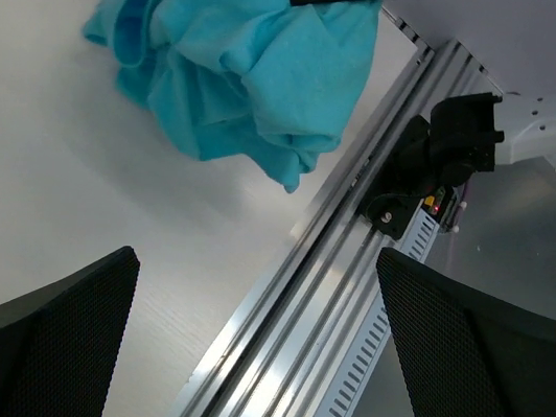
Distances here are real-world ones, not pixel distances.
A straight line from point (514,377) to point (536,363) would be 0.3 inches long.
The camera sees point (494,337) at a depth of 3.1 inches.
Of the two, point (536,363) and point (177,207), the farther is point (177,207).
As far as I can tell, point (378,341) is 19.0 inches from the camera.
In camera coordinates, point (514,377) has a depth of 2.9 inches.
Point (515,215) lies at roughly 25.7 inches from the camera.
